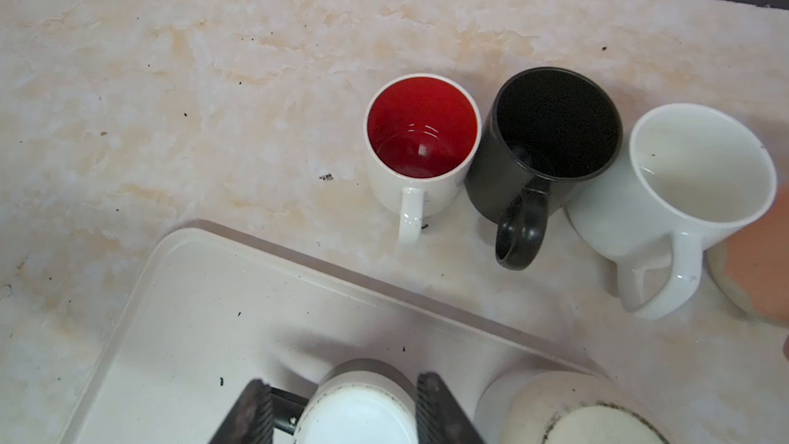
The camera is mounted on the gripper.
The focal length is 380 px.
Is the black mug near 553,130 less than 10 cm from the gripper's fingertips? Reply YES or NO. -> NO
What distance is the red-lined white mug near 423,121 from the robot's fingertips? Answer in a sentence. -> From the end effector fingertips to the red-lined white mug near 423,121 it is 25.8 cm.
